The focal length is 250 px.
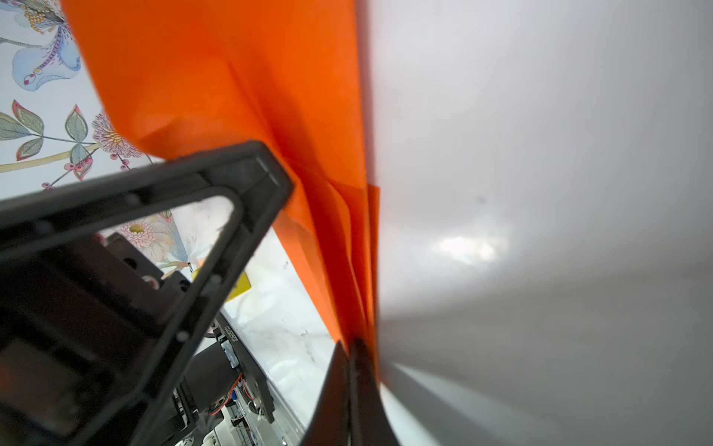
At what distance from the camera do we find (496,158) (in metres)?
0.040

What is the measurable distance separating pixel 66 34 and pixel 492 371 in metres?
0.720

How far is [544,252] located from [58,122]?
0.686 m

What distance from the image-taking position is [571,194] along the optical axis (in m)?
0.035

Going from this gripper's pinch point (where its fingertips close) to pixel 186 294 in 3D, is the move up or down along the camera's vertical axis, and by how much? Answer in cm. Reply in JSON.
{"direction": "up", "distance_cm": 3.1}

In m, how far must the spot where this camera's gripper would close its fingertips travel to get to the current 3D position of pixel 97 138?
0.628

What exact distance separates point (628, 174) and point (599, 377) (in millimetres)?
31

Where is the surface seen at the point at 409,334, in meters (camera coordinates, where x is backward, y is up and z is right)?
(-0.071, -0.033, 0.018)

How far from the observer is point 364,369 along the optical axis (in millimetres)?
76

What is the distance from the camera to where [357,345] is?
3.36 inches

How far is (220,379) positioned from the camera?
1.033 feet

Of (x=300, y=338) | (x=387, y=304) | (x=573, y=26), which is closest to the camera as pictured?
(x=573, y=26)

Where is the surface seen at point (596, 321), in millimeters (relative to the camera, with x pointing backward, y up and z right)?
(-38, -16, 38)

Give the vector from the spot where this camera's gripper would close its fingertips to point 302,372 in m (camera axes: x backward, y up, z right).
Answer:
(-0.069, -0.049, -0.029)

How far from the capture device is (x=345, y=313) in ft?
0.277

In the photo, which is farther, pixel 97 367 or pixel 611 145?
pixel 97 367

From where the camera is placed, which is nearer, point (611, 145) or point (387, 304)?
point (611, 145)

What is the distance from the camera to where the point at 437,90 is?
4.3 centimetres

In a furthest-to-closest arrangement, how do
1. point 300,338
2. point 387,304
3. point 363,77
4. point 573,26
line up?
point 300,338 > point 387,304 > point 363,77 > point 573,26

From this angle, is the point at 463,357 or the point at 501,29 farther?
the point at 463,357

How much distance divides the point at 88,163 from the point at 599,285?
2.233 ft

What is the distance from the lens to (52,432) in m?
0.053

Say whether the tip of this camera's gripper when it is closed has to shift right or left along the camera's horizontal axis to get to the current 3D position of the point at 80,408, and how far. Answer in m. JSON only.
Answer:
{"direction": "left", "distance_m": 0.061}

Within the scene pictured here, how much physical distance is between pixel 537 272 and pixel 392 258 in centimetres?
3.2

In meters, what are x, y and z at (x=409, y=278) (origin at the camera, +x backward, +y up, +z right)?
(-0.065, -0.016, 0.016)

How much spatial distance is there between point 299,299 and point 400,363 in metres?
0.063

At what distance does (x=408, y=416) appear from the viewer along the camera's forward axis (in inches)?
3.35
